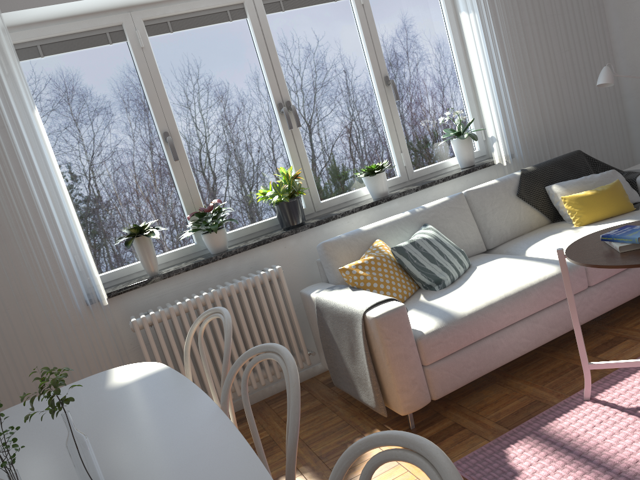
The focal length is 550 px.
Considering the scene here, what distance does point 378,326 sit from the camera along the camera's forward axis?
2.41 metres

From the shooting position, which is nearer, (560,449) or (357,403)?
(560,449)

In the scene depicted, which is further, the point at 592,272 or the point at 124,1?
the point at 124,1

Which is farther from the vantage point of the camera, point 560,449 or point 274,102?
point 274,102

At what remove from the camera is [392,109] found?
12.8 ft

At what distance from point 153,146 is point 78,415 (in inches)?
78.9

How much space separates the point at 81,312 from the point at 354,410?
5.00ft

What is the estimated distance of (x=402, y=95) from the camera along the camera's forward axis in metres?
3.97

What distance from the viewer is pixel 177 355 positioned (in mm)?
2983

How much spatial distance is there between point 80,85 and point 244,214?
1.20 m

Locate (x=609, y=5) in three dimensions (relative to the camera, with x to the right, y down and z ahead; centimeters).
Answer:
(224, -188, 428)

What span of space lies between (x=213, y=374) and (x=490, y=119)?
2.54 meters

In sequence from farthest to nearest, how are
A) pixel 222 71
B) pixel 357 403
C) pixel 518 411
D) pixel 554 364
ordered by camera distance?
pixel 222 71 → pixel 357 403 → pixel 554 364 → pixel 518 411

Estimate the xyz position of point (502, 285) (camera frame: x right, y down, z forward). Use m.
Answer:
(0.91, 0.18, 2.76)

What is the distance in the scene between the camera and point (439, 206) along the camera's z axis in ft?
11.3

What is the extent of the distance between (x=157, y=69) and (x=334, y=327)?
185 cm

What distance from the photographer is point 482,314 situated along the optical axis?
8.55 feet

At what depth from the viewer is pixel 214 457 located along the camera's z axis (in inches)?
47.2

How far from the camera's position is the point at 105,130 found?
127 inches

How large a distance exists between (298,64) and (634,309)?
2.53m

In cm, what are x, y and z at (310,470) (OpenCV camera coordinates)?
(-4, 99, 248)

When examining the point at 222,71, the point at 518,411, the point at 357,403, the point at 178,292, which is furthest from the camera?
the point at 222,71

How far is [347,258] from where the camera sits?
3.18 m
